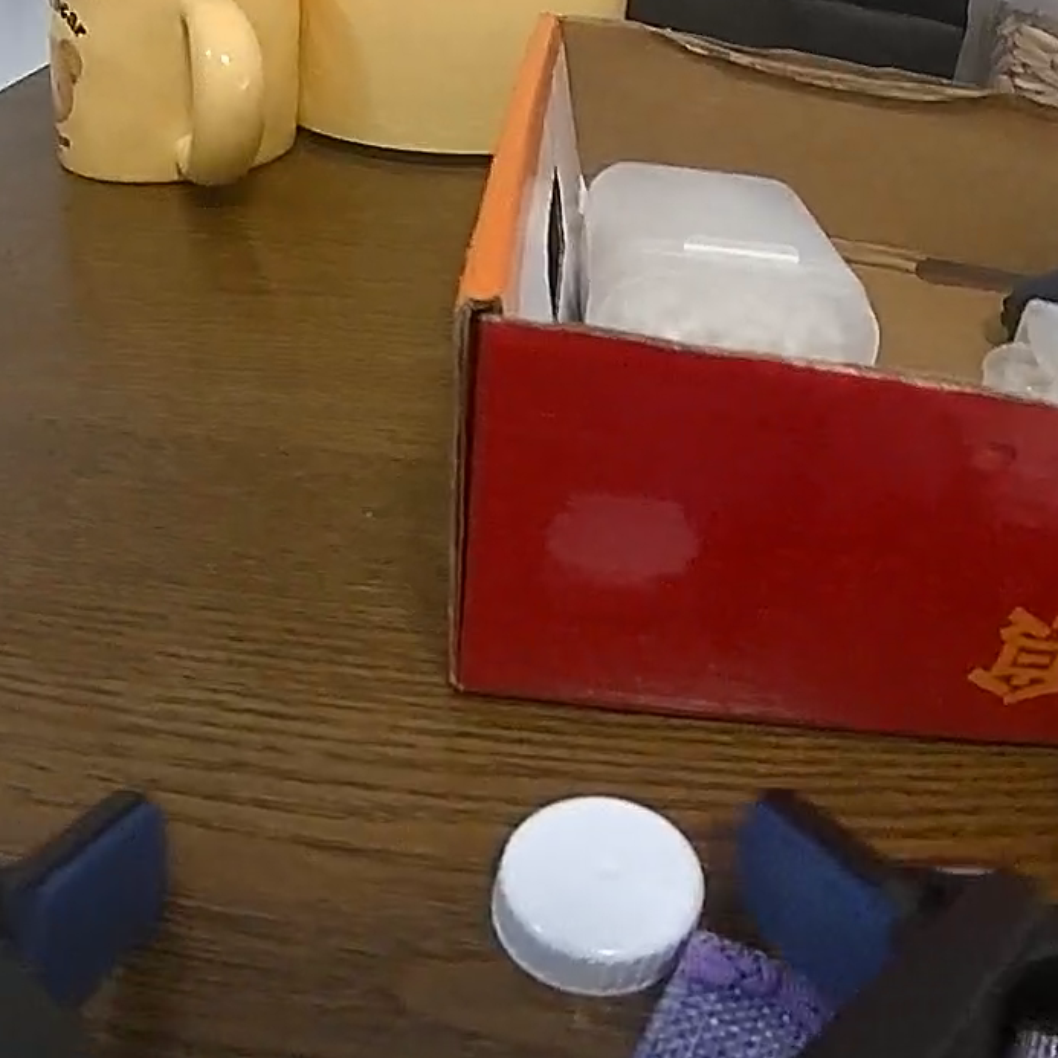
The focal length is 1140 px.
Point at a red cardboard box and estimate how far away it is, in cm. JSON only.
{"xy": [680, 530], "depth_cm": 16.4}
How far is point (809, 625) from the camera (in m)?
0.17
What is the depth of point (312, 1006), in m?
0.14
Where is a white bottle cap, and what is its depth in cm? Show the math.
Position in the image: (596, 903)
Edge pixels: (501, 861), (692, 930)
Span in pixels = sqrt((692 - 501)**2 + (930 - 861)**2) = 203 px
Physical span ~ 2.8 cm
Distance from the camera = focal length * physical span / span in pixels = 1140 * 2.8 / 203 = 15.7 cm
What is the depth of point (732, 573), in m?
0.17
